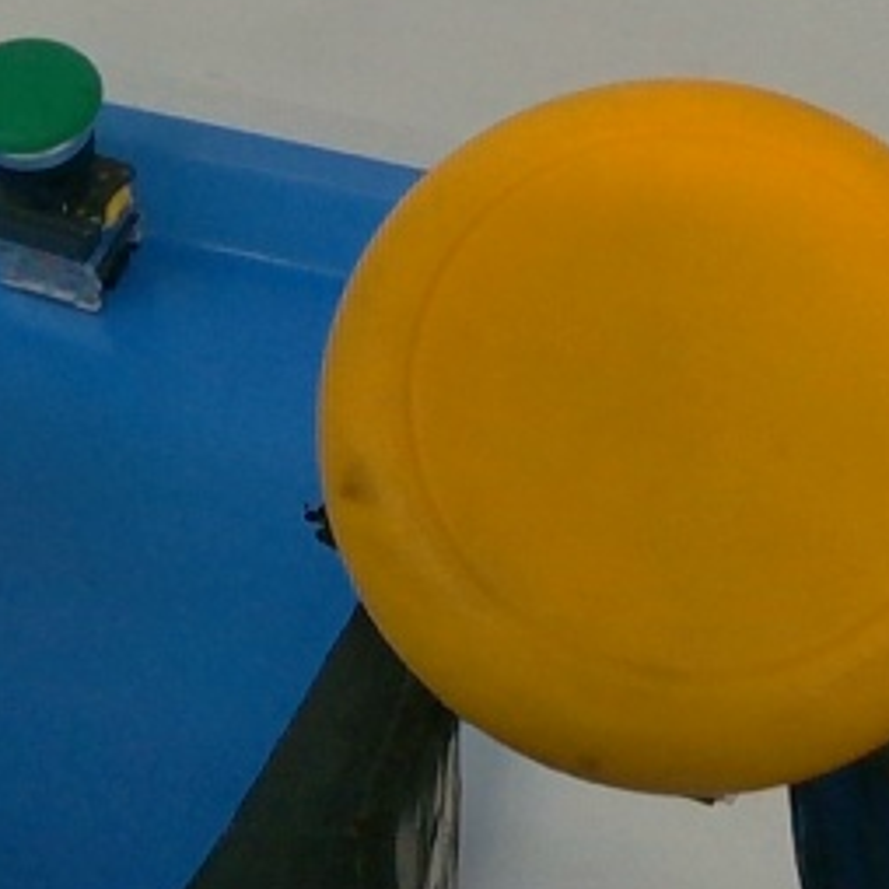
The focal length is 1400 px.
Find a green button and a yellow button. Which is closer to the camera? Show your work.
Green button: at (26, 96), depth: about 34.7 cm
Yellow button: at (687, 421), depth: about 6.9 cm
Compare the depths: 6.9 < 34.7
Closer to the camera: yellow button
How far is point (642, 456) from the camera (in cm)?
6.8
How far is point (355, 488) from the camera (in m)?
0.070
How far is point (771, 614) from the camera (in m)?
0.066
